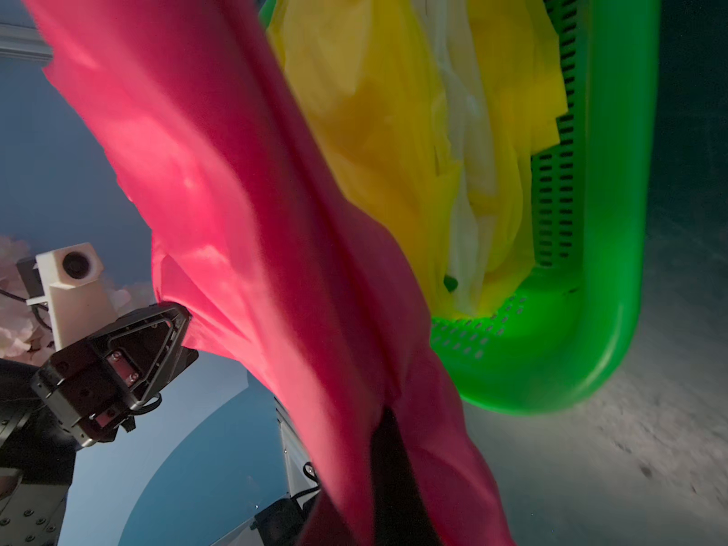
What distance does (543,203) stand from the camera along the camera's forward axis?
20.2 cm

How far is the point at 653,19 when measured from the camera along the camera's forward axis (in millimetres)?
97

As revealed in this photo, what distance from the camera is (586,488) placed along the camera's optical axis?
0.743 ft

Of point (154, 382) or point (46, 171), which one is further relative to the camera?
point (46, 171)

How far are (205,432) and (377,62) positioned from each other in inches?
31.54

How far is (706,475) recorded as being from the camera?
17.6 centimetres

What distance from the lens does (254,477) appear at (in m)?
0.802

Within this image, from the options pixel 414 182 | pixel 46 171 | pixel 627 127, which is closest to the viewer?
pixel 627 127

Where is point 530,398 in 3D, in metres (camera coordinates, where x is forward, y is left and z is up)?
(0.142, -0.075, -0.053)

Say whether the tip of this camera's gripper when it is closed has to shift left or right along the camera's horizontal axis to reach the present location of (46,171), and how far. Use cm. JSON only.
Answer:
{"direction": "left", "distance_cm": 54.8}

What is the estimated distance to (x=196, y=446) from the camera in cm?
69.6

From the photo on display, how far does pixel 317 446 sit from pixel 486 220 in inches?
6.57

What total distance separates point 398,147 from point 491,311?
114mm

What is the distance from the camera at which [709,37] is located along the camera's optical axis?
0.142m

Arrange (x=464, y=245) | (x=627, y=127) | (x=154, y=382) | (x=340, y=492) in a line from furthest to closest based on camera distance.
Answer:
(x=154, y=382)
(x=464, y=245)
(x=627, y=127)
(x=340, y=492)

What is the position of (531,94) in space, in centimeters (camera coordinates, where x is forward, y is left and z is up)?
(18.5, -10.0, 10.0)

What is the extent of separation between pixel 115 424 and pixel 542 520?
1.115 ft

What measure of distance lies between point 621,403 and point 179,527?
2.947 ft

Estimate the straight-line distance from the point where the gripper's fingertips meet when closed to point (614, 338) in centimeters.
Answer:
10.0

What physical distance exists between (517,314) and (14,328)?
53.3cm

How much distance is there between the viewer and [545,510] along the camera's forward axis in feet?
0.832

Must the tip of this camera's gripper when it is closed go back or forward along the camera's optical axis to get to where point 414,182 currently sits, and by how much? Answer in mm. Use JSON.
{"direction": "forward", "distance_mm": 69}

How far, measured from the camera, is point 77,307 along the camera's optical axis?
23.0cm

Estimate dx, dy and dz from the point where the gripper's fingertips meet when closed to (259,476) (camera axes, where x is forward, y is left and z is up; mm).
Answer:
(715, 274, -452)

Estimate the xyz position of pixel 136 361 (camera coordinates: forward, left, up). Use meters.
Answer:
(0.226, 0.172, -0.062)

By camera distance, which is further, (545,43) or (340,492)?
(545,43)

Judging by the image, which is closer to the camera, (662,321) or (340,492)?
(340,492)
